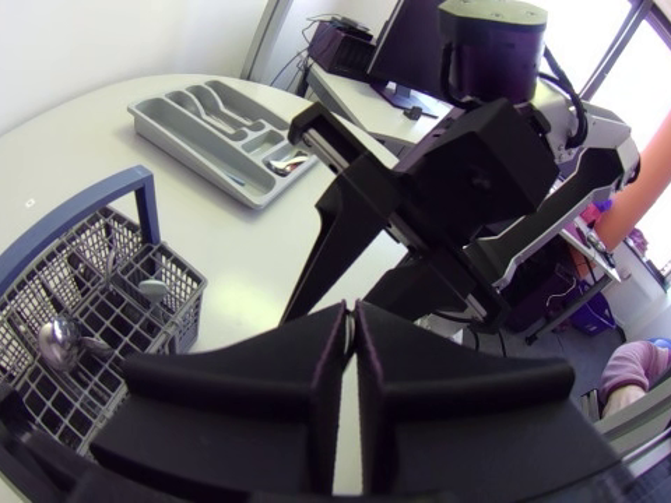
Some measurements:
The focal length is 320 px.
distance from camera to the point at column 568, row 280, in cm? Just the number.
137
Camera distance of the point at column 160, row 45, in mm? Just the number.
673
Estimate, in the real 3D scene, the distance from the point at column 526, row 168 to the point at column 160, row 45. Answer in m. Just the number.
0.99
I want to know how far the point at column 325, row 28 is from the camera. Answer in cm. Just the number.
115
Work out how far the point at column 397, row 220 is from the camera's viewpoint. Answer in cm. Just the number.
15
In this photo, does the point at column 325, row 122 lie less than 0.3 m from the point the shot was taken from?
Yes
